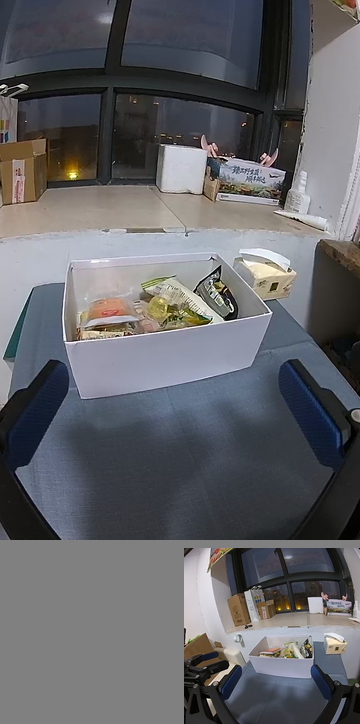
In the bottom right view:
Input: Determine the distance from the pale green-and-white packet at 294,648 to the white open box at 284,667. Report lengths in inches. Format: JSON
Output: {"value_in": 4.7}
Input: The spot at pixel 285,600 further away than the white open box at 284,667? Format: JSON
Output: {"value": true}
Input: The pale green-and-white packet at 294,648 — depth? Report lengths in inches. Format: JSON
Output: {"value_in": 15.6}
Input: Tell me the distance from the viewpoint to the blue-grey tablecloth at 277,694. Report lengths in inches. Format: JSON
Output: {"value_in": 10.8}
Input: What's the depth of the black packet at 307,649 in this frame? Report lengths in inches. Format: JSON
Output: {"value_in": 13.8}
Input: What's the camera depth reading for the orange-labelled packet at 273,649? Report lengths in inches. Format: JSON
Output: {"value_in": 17.5}
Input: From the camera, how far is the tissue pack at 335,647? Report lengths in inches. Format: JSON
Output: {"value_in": 14.1}
